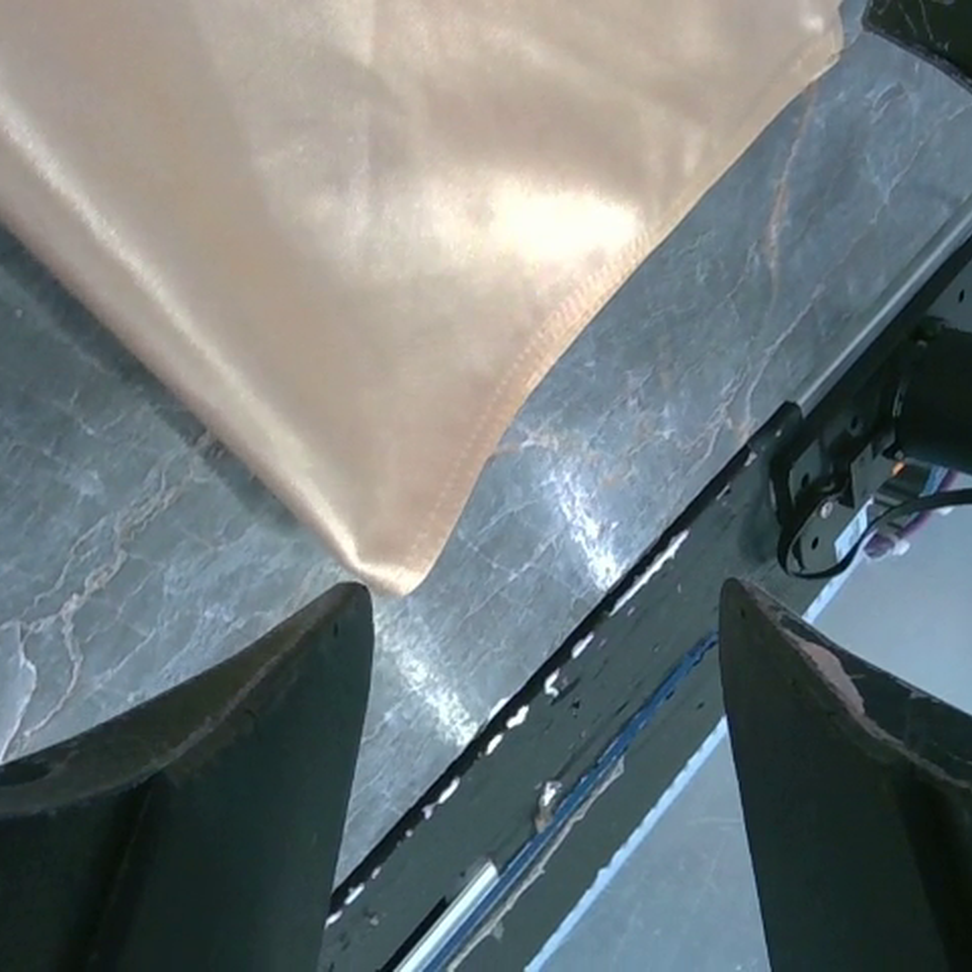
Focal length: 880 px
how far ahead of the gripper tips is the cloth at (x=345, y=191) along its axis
0.089 m
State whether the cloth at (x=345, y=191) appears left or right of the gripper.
left
